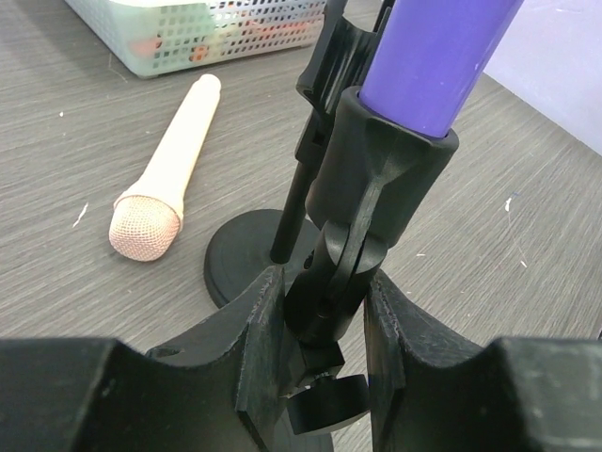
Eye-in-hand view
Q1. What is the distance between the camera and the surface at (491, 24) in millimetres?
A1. 102 mm

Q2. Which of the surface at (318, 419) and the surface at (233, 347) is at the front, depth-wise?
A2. the surface at (233, 347)

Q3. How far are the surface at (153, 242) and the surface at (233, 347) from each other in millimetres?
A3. 235 mm

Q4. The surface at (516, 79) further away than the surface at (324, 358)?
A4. yes

